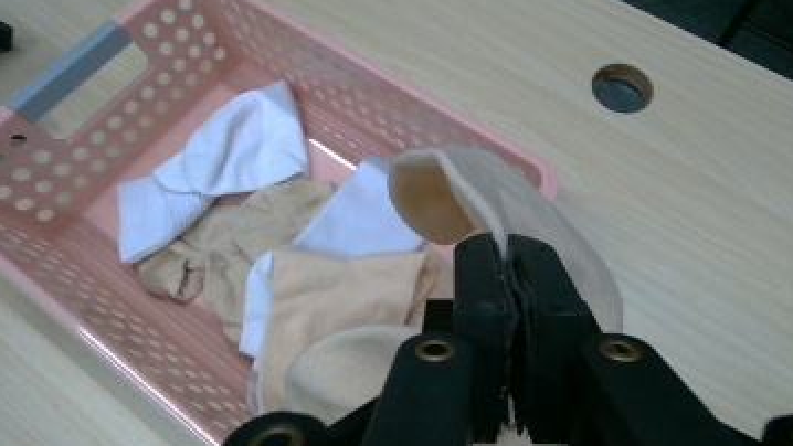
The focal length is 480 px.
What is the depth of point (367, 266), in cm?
29.2
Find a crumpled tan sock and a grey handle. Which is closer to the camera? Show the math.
Crumpled tan sock: pixel (228, 246), depth ≈ 32.1 cm
Grey handle: pixel (73, 69), depth ≈ 29.1 cm
Comparison: 29.1 < 32.1
Answer: grey handle
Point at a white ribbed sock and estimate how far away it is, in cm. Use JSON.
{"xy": [210, 164], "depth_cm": 32.7}
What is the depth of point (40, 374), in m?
0.30
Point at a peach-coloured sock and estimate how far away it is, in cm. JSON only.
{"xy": [334, 301], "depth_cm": 28.3}
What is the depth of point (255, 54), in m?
0.37
